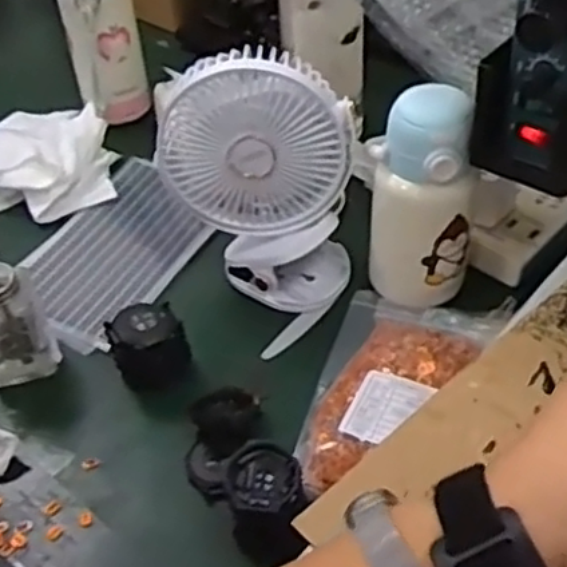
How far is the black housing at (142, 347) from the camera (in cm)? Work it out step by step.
Edge pixels: (129, 305), (165, 388)
Physical size ~ 7.2 cm
Size in the image = sqrt((165 - 129)**2 + (388 - 305)**2) = 90 px
Focal length ~ 830 px
Depth = focal length * physical size / size in the image = 830 * 7.2 / 90 = 66.4 cm
